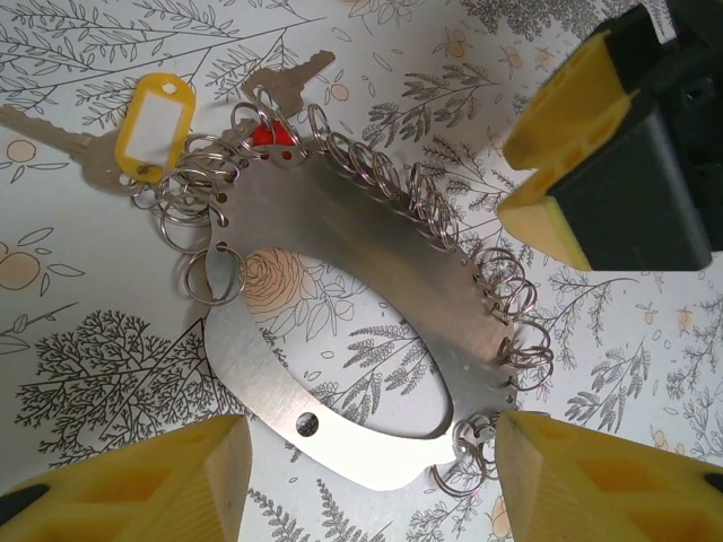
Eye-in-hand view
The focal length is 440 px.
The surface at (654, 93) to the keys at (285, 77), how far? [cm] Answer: 14.9
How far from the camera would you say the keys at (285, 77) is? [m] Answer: 0.203
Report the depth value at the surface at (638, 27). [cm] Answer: 17.2
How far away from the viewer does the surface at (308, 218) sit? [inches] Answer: 7.6
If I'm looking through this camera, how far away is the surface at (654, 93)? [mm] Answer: 125
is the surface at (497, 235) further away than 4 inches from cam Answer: yes
